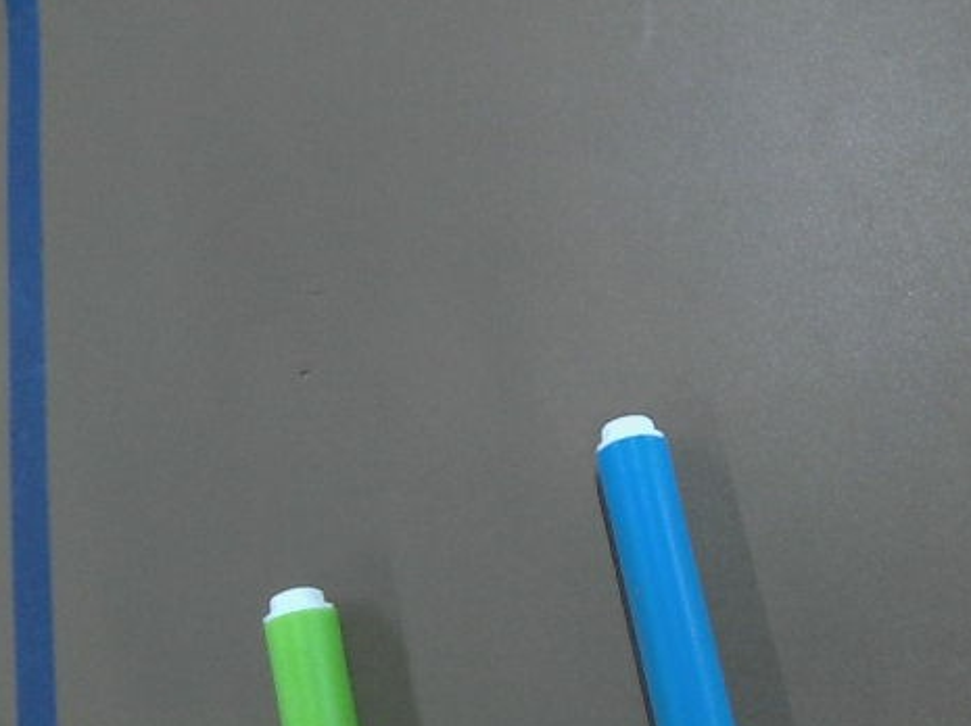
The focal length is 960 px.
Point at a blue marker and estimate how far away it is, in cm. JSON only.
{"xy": [671, 626], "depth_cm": 19.7}
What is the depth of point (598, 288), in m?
0.234
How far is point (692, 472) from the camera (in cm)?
21.8
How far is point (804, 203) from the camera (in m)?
0.231
